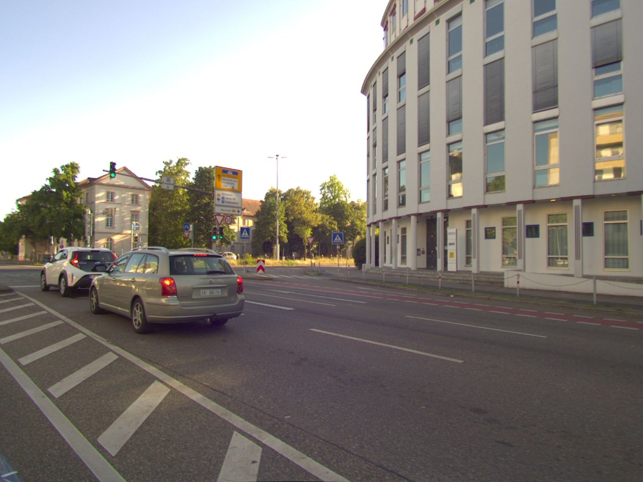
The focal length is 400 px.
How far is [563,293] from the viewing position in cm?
1716

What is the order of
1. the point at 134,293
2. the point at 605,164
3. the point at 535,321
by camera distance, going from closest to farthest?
the point at 134,293, the point at 535,321, the point at 605,164

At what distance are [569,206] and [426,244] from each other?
1002 cm

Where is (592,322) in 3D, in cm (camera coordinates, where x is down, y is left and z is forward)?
(193, -654, 1020)

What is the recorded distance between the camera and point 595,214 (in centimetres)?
1964

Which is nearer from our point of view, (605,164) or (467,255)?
(605,164)

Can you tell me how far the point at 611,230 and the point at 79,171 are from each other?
67932 millimetres

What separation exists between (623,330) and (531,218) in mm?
13527

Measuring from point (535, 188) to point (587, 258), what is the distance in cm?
396

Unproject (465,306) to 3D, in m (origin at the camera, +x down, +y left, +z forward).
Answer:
(1.99, -4.49, 12.95)

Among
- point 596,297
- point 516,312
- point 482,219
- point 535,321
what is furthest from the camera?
point 482,219

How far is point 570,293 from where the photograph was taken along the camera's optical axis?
17.0 metres

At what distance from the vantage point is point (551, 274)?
20790 mm

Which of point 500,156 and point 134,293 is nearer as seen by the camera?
point 134,293

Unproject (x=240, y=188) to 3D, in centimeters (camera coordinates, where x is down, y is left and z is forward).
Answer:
(-346, 552, 2691)

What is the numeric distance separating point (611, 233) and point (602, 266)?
5.06ft

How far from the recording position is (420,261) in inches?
1137

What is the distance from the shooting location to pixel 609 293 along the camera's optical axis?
16.6 meters

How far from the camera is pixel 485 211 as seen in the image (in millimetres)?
23522

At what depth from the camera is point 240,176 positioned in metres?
27.0

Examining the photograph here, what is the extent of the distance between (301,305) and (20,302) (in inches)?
292

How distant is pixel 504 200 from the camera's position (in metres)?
21.2

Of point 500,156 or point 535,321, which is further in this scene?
point 500,156
